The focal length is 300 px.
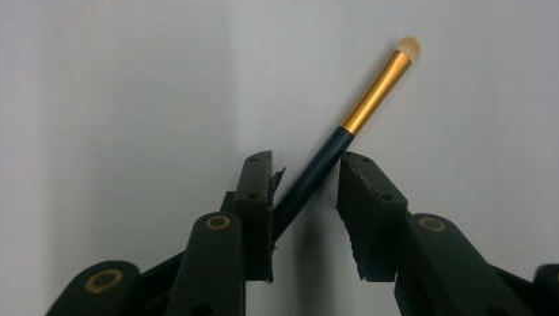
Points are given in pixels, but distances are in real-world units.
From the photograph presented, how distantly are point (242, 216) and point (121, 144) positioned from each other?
0.237 ft

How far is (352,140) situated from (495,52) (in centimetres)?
6.9

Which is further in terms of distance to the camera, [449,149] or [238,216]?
[449,149]

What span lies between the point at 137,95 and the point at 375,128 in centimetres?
9.5

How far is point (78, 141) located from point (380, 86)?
4.73 inches

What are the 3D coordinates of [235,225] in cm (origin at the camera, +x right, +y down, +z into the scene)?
(-1.0, 1.5, 6.7)

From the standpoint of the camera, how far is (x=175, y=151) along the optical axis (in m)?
0.116

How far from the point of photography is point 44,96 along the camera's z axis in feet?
0.385

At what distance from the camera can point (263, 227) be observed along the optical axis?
0.072 metres

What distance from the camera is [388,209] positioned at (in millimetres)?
68

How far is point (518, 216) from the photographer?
0.113 m

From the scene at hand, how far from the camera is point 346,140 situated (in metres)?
0.109

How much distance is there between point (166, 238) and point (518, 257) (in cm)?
13.7

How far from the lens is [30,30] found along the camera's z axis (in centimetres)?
11.8

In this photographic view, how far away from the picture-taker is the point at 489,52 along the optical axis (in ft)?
0.379

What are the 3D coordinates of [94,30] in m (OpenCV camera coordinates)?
(-0.075, -0.051, 0.118)

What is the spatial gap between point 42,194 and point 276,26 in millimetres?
114

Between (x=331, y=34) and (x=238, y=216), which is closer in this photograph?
(x=238, y=216)

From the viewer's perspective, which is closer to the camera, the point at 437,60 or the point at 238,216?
the point at 238,216

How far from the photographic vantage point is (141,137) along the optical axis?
116mm

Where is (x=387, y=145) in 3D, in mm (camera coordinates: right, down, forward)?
(42, -5, 115)
